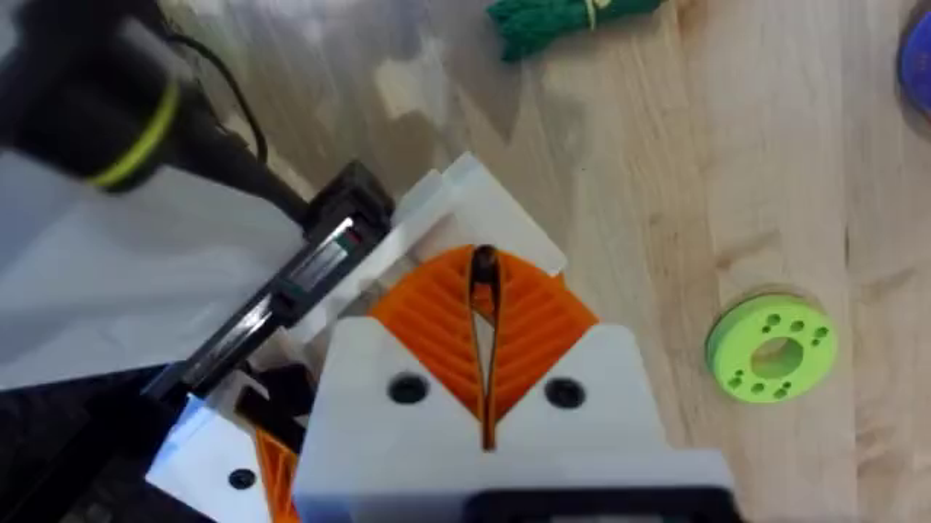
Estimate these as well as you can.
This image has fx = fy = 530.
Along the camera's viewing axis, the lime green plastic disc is 40.5 centimeters out.
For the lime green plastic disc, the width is 8.7 centimeters.
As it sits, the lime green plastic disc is 2.0 centimeters tall.
